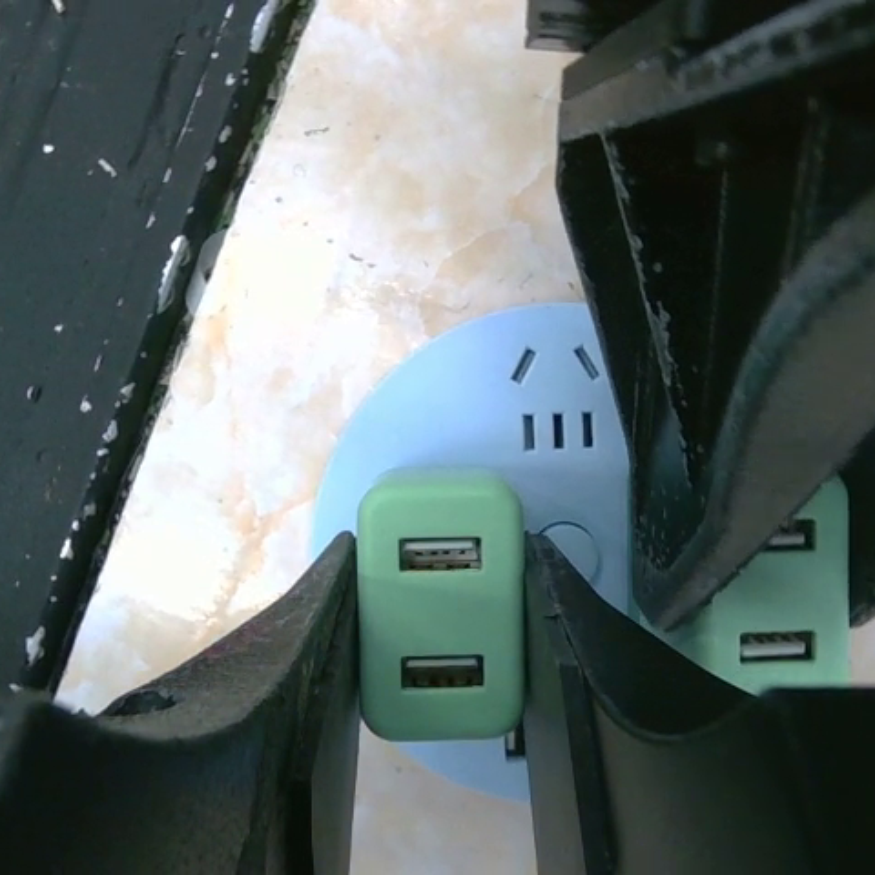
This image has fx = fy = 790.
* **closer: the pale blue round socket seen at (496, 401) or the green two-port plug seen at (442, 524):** the green two-port plug
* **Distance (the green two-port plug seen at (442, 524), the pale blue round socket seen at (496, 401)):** 5 cm
